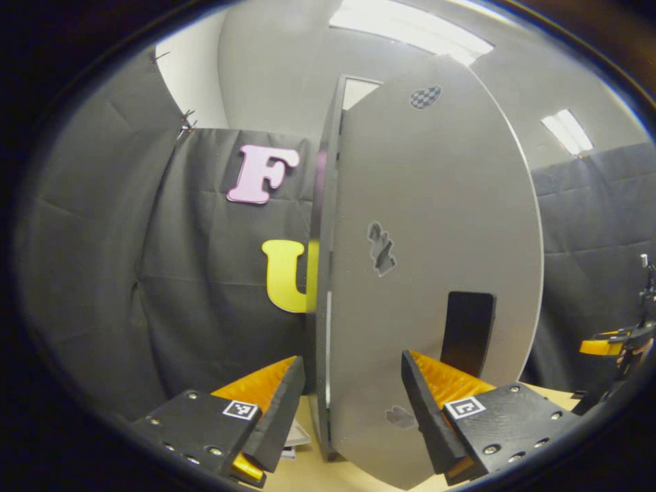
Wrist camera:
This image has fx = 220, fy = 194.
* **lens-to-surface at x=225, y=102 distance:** 162.8 centimeters.
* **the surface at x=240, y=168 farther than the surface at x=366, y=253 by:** 62.0 centimeters.
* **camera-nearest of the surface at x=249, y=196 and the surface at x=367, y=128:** The surface at x=367, y=128.
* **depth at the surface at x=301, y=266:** 89.7 centimeters.
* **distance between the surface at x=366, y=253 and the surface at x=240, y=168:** 86.5 centimeters.
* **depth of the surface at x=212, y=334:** 69.7 centimeters.
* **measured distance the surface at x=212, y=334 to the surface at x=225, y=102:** 237.8 centimeters.
